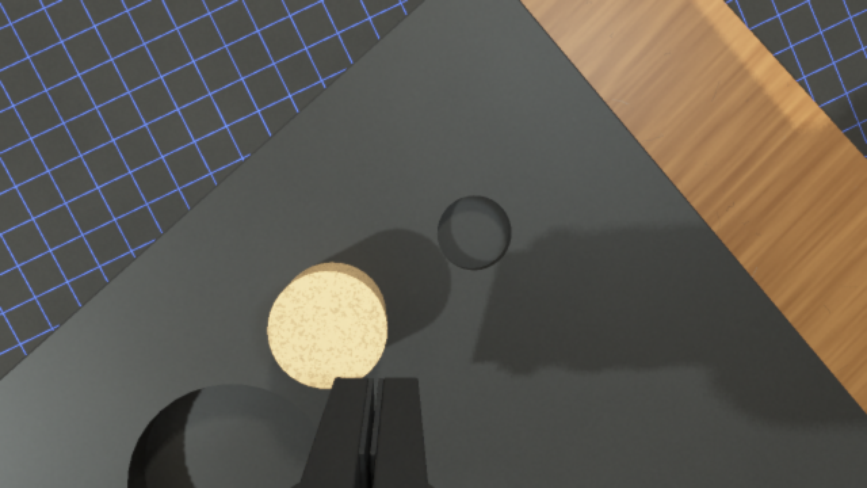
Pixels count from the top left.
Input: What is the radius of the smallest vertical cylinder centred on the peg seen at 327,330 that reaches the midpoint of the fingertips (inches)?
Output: 0.7 in
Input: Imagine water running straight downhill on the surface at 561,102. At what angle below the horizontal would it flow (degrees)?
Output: 0°
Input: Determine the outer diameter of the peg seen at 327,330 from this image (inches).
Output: 1.0 in
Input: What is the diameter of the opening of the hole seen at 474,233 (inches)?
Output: 0.7 in
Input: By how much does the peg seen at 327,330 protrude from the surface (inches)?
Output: 0.7 in
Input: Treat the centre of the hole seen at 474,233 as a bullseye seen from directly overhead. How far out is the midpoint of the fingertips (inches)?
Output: 1.6 in
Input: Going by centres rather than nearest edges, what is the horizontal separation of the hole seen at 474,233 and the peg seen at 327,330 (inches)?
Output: 1.5 in
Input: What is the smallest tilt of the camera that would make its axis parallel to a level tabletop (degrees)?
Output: 84°
